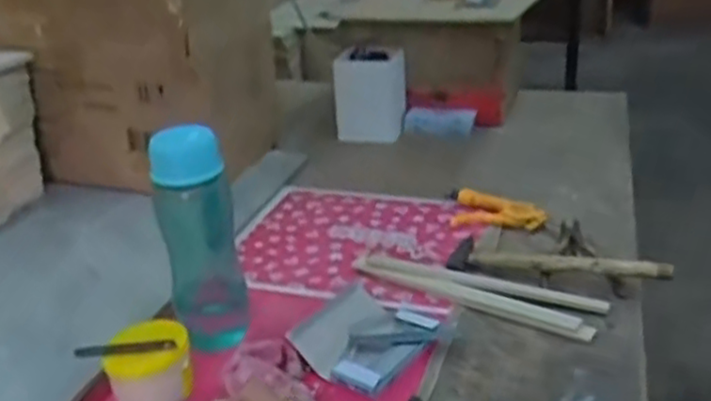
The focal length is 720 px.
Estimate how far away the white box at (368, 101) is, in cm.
130.7
